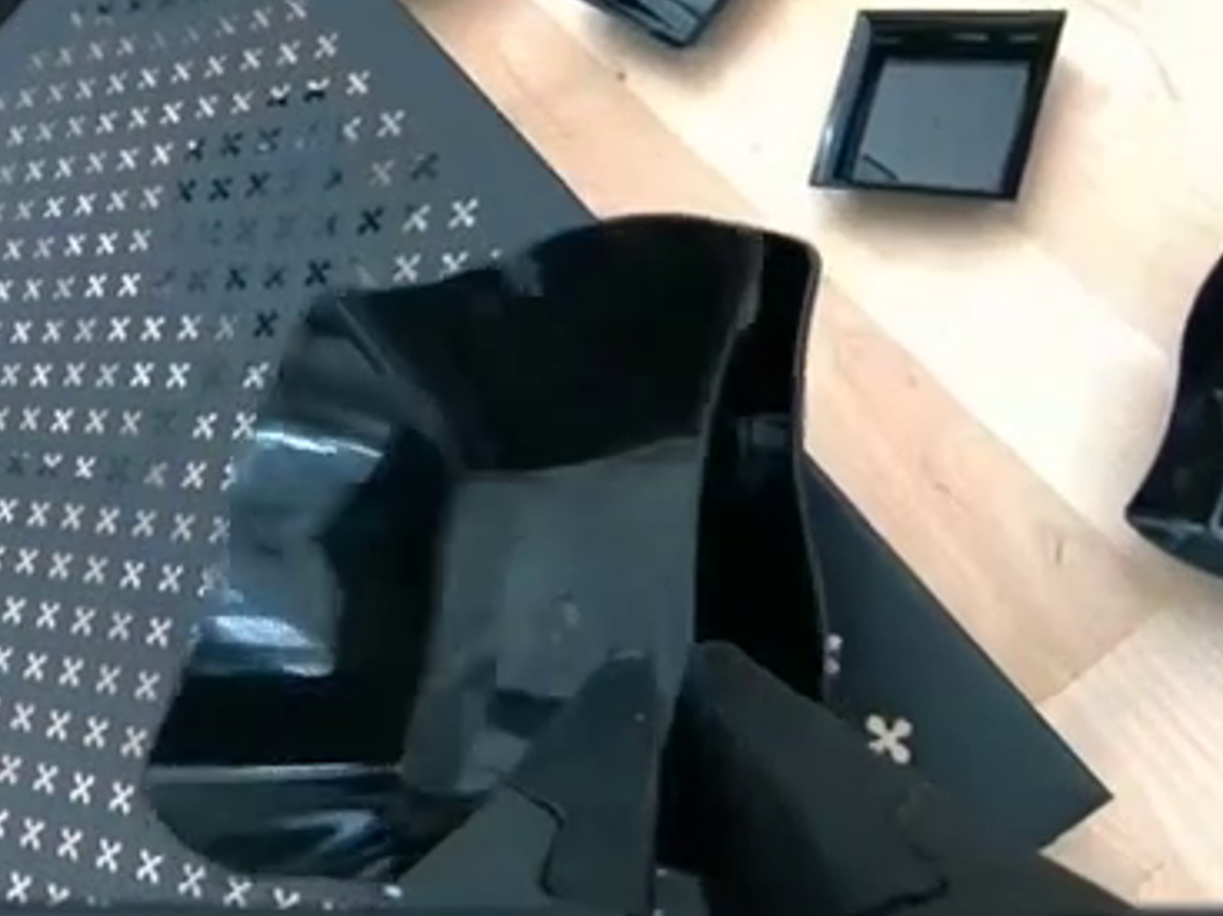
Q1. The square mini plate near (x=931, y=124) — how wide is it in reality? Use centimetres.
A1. 5.9 cm

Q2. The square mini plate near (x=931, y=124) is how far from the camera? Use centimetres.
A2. 32.9 cm

